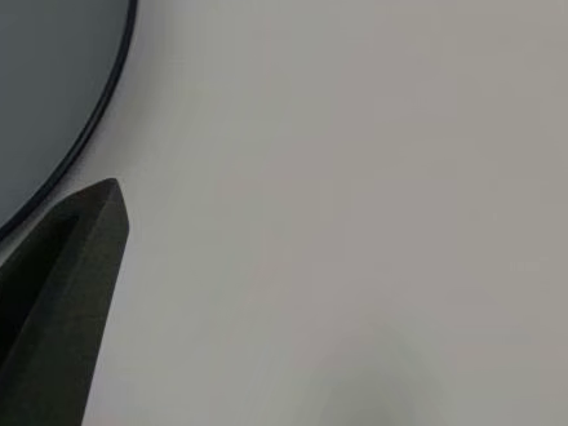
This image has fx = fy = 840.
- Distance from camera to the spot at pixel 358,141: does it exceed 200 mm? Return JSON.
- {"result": true}
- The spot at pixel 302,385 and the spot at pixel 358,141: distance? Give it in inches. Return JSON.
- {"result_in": 3.3}
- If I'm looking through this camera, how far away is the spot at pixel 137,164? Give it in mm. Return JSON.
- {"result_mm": 298}
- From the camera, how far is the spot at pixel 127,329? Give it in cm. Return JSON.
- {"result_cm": 27.8}
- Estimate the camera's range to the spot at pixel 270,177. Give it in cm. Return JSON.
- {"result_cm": 28.4}
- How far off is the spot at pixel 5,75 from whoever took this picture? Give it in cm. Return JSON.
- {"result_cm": 31.5}
